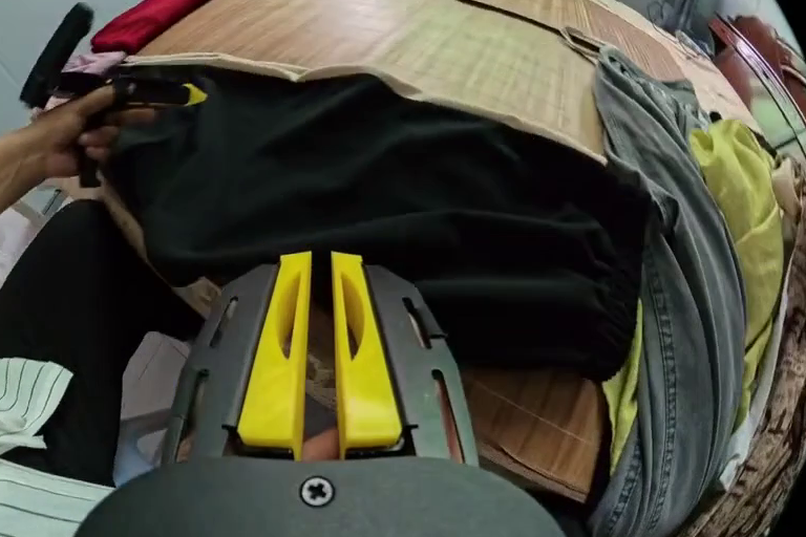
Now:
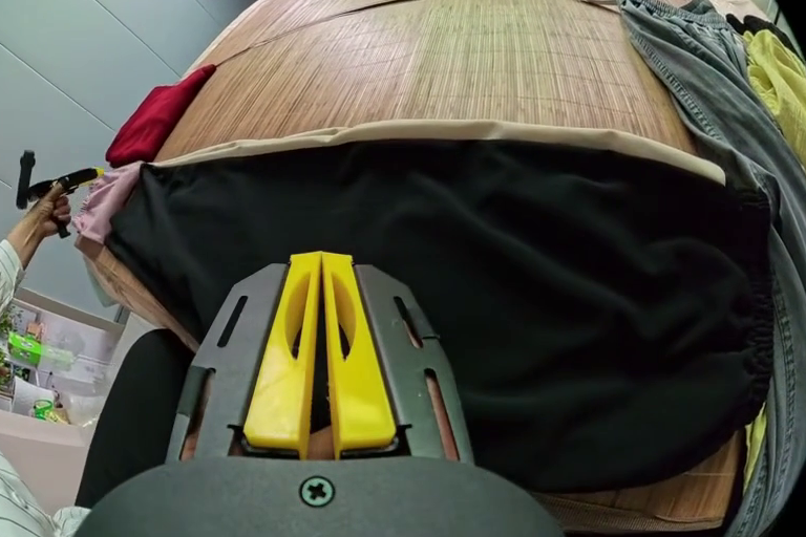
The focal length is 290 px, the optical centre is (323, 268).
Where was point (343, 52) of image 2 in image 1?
[342, 13]
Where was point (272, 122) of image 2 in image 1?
[256, 47]
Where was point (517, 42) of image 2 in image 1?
[489, 52]
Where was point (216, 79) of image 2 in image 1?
[222, 0]
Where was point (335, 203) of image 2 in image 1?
[282, 116]
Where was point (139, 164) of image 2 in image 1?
[120, 54]
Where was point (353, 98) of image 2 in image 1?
[331, 48]
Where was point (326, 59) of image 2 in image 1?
[326, 12]
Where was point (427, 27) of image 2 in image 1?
[421, 17]
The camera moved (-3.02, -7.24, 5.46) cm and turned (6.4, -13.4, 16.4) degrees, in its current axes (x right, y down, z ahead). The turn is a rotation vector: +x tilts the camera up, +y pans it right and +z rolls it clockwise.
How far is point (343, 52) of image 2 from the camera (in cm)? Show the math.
Same point in image 1: (342, 13)
Lens distortion: too large to triangulate
Depth ≈ 46.6 cm
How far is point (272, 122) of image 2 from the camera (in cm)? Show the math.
Same point in image 1: (256, 47)
Lens distortion: too large to triangulate
Depth ≈ 46.7 cm
